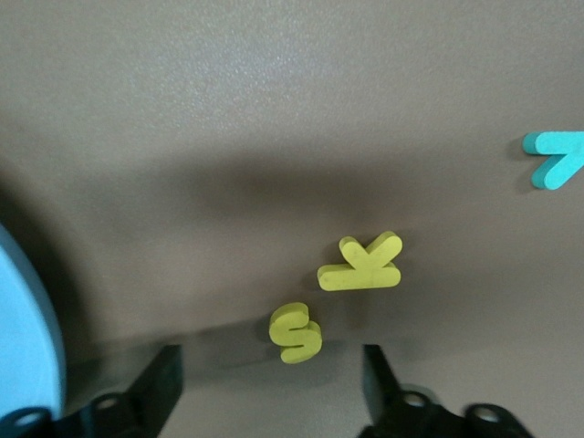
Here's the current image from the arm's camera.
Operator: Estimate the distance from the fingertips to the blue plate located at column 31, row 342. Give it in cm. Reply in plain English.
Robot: Distance is 9.7 cm.
